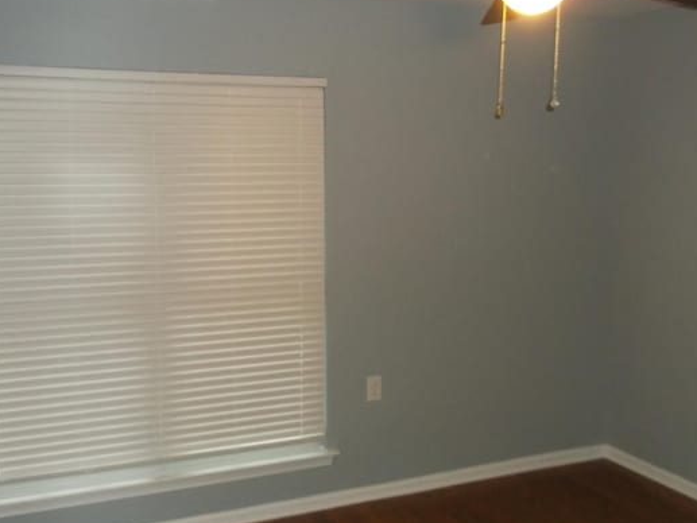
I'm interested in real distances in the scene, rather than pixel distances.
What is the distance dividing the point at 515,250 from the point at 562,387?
836 mm

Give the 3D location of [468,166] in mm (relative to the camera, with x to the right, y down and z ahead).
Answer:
(589, -467, 3587)

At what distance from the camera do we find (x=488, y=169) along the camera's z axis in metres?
3.64

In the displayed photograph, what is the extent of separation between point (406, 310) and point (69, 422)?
5.18ft

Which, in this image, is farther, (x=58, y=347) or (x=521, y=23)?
(x=521, y=23)

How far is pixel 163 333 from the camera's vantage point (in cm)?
307

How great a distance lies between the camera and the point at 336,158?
10.8 feet

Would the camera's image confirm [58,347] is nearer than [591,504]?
Yes

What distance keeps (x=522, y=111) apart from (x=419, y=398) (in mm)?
1529

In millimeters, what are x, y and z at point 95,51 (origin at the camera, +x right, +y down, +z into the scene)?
(-991, -819, 2831)

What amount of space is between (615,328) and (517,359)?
606 millimetres

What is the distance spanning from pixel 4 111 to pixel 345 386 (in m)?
1.86

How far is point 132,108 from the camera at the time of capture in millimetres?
2923

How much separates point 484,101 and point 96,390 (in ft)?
7.32

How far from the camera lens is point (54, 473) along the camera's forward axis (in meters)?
2.95

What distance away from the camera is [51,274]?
2859 millimetres

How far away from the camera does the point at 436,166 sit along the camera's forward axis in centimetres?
351

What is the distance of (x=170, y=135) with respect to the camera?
2996 millimetres

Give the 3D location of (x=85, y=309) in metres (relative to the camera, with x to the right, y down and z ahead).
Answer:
(-1.06, 0.19, 2.93)

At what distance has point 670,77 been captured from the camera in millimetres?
3585

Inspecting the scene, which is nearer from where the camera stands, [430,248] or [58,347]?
[58,347]
